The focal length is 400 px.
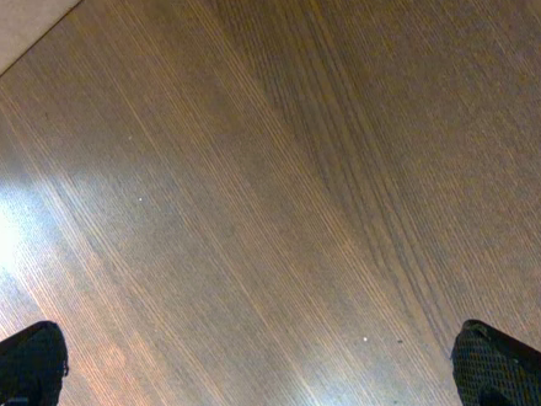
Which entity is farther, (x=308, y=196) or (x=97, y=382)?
(x=97, y=382)

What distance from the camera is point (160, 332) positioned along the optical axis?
345mm

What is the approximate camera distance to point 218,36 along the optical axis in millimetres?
292

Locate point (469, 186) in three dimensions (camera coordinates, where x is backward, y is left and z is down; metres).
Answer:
(-0.275, -0.136, -0.011)

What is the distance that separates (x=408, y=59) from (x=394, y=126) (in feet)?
0.147

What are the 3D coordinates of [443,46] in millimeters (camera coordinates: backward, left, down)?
(-263, -114, -104)

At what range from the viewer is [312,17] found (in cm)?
27.6

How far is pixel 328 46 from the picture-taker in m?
0.278

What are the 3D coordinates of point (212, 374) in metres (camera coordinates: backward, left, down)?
(-0.342, 0.050, 0.147)

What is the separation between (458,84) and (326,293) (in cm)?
17.5

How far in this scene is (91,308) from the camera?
0.356 m

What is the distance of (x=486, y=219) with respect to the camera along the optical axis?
0.276m

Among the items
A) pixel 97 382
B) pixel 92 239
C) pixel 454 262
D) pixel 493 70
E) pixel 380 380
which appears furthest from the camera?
pixel 97 382

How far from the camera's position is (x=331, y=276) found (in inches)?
12.03

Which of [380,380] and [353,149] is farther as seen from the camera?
[380,380]

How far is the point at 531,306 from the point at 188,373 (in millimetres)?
273

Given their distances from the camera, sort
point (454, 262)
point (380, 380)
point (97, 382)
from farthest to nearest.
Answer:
point (97, 382), point (380, 380), point (454, 262)

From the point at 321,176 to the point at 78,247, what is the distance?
222 mm

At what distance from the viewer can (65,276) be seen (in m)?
0.356

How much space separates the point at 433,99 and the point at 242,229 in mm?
166

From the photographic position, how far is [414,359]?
0.995ft

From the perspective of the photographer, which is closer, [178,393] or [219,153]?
[219,153]

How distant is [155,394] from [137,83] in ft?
0.887
